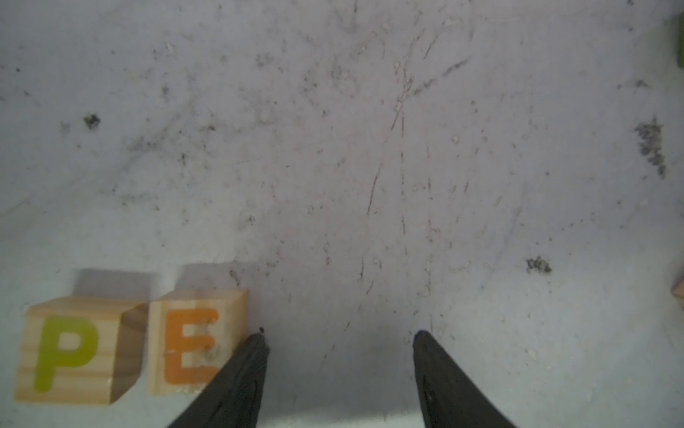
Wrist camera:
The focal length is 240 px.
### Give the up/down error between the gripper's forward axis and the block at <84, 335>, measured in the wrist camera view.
up by 0.016 metres

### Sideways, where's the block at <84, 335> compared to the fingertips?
left by 0.086 metres

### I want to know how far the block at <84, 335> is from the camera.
0.081 metres

